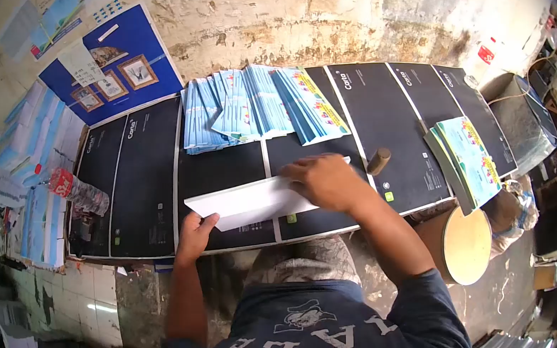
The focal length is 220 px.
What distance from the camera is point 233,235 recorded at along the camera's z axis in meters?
0.558

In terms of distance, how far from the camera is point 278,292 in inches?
19.08

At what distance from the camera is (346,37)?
676mm

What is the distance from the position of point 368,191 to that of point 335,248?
31.1 cm

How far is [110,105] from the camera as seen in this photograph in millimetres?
723

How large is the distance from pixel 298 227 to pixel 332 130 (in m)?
0.286

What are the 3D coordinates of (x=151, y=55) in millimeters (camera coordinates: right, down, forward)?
(-433, -416, 583)

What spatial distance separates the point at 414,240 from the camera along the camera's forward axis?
288 millimetres

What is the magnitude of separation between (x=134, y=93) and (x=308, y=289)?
936 millimetres

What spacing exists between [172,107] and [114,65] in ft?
0.986

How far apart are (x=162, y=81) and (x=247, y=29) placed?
0.384 metres

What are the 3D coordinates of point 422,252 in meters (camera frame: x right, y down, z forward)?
(0.233, 0.123, 0.281)

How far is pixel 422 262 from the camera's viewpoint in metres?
0.268

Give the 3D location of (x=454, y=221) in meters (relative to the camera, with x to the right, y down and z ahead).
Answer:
(0.772, 0.202, 0.709)

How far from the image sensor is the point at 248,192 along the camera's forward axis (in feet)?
1.279

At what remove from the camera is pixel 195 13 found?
50.1 centimetres

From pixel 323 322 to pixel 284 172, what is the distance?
251 mm

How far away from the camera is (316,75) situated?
75.6 cm
